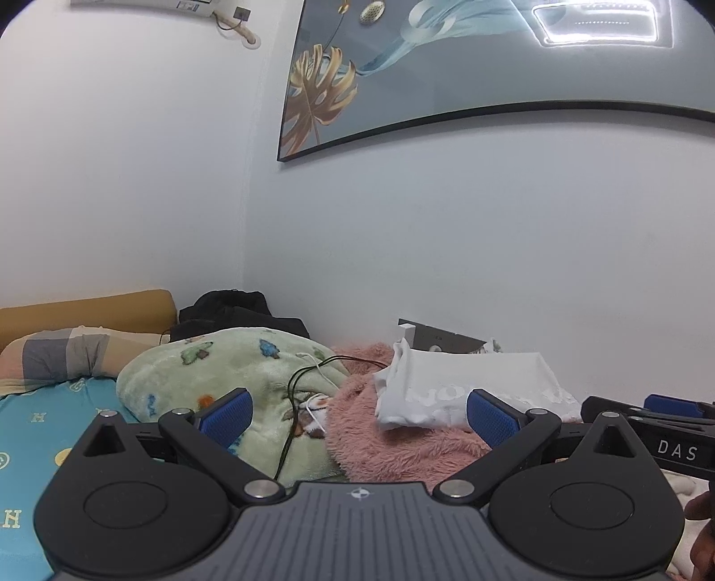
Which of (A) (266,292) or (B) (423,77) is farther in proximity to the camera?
(A) (266,292)

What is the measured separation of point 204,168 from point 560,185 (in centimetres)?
142.0

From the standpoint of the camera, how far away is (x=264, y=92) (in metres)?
1.330

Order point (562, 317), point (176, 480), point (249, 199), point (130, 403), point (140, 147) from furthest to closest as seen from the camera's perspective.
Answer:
1. point (249, 199)
2. point (140, 147)
3. point (130, 403)
4. point (562, 317)
5. point (176, 480)

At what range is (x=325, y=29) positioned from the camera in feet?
3.009

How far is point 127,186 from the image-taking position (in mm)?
1096

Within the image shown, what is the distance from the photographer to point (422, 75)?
2.215ft

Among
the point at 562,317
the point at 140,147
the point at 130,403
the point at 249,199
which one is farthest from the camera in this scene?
the point at 249,199

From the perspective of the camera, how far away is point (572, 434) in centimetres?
8.2

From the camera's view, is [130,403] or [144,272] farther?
[144,272]

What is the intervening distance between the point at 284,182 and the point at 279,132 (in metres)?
0.254

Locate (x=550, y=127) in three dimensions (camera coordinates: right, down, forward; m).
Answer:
(0.377, -0.365, 0.510)

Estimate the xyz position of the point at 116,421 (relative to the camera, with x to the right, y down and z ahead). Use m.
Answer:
(-0.073, 0.033, 0.076)

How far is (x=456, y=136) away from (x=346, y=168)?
1.267 feet

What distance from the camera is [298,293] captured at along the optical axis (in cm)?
119.7

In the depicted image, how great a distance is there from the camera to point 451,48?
0.599 metres

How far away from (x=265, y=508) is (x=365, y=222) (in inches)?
35.97

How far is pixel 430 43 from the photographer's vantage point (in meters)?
0.636

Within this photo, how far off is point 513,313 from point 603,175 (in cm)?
33.5

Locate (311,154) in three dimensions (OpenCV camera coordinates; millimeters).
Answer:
(-177, -554, 1082)

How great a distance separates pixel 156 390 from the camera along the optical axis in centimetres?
61.5

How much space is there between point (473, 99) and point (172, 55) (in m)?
1.397

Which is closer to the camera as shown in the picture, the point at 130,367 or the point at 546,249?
the point at 546,249
